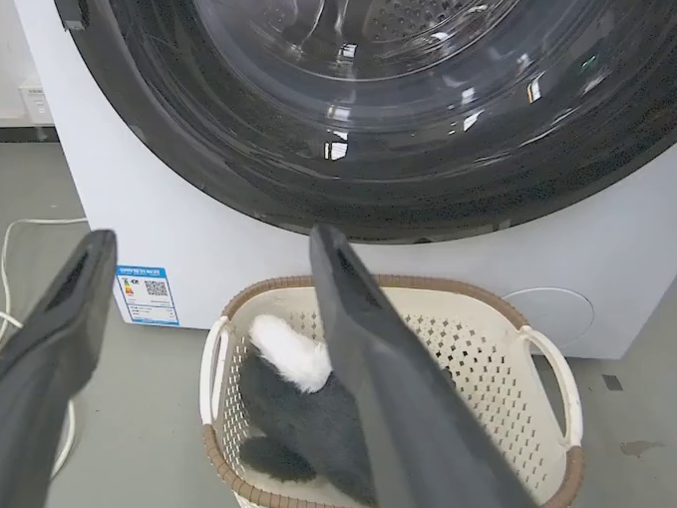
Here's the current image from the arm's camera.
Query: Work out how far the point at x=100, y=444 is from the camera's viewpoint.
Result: 53.2 centimeters.
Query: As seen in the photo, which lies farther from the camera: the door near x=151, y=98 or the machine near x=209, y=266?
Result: The machine.
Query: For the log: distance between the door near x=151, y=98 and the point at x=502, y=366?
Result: 41.9 centimeters.
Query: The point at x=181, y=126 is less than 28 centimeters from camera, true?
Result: No.
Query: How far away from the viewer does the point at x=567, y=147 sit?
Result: 39.0 centimeters.
